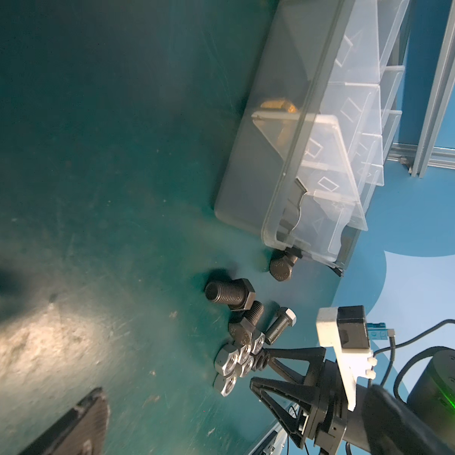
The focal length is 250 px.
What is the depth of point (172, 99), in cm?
11.8
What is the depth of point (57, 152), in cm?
8.9
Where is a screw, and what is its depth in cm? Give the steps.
Location: (285, 319)
Opposite edges: (270, 344), (290, 309)
Apparent size = sqrt((290 - 270)**2 + (344 - 309)**2) = 40 px
True size ~ 4.9 cm
Depth = focal length * true size / apparent size = 250 * 4.9 / 40 = 30.6 cm
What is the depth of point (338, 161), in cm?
16.7
